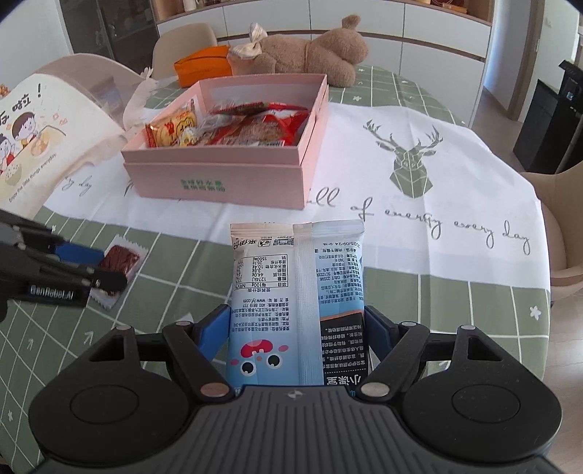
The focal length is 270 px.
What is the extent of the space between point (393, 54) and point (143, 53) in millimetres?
1403

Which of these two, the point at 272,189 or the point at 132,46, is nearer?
the point at 272,189

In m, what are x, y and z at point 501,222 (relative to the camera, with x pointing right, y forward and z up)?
(0.225, 0.232, 0.025)

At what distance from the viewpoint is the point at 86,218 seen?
280 millimetres

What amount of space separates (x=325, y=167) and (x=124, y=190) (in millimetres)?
259

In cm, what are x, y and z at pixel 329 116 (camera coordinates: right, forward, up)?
(5.1, 36.9, 19.1)

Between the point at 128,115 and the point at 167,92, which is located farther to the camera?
the point at 167,92

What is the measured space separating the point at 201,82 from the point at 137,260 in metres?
0.289

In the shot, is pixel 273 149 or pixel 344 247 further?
pixel 273 149

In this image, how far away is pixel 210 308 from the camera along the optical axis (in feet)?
0.660

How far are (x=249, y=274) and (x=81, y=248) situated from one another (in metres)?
0.186

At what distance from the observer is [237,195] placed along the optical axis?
0.256m

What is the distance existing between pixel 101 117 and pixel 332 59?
0.426 meters

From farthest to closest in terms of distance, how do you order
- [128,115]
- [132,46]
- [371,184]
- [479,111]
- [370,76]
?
[479,111] → [132,46] → [370,76] → [128,115] → [371,184]

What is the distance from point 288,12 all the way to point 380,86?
0.907m

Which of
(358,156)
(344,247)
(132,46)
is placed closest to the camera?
(344,247)

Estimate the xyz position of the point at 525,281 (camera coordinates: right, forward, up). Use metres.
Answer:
(0.220, 0.188, -0.034)

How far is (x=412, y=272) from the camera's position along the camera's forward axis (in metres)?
0.209

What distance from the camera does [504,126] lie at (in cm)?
186.6

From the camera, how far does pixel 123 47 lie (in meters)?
1.094

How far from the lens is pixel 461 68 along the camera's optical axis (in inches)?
35.21

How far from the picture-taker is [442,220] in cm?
23.9

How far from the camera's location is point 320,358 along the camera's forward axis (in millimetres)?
121
